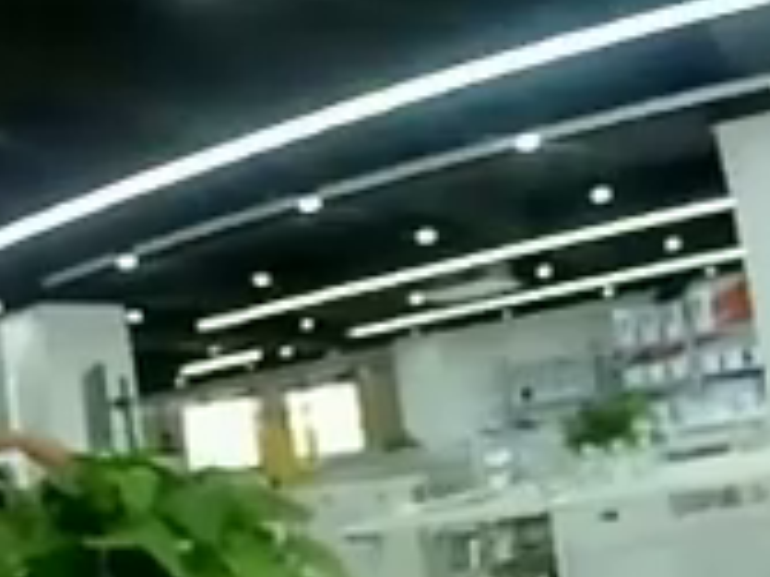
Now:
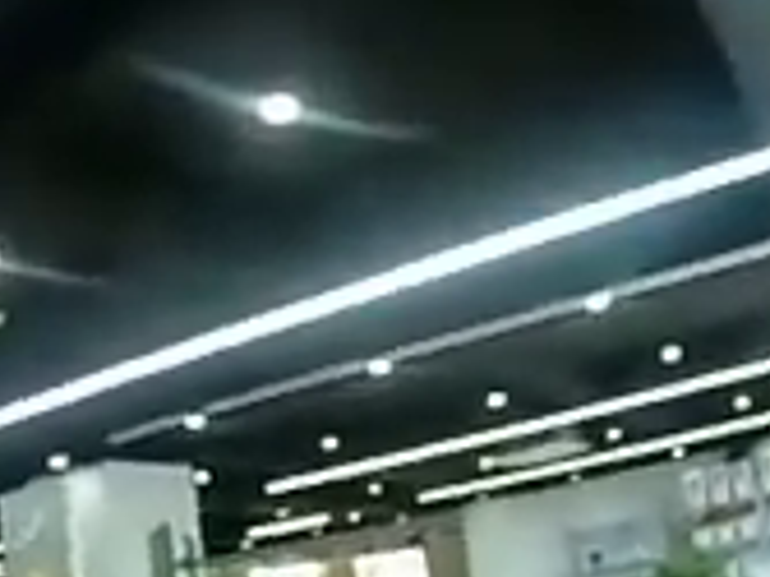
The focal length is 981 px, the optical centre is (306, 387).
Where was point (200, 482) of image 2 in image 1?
[133, 321]
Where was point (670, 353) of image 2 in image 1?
[600, 194]
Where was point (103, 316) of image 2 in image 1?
[36, 162]
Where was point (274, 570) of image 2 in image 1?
[207, 406]
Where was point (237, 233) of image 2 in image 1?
[168, 78]
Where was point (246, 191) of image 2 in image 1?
[177, 36]
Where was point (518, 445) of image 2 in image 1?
[448, 281]
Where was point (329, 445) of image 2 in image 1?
[261, 282]
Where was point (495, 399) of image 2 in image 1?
[425, 235]
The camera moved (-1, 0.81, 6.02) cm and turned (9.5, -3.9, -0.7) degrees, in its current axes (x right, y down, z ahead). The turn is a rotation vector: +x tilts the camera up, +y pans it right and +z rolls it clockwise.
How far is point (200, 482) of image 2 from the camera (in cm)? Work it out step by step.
Match in image 1: (133, 321)
Lens distortion: small
Without the rotation = (133, 321) rotated by (-9.5, 3.9, 0.7) degrees = (201, 482)
Disparity in x = 201 - 200 = 1 px, too small to triangulate
Depth by eye ≈ 495.4 cm
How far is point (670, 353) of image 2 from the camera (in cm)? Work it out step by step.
Match in image 1: (600, 194)
Lens distortion: too large to triangulate
Depth by eye ≈ 472.6 cm
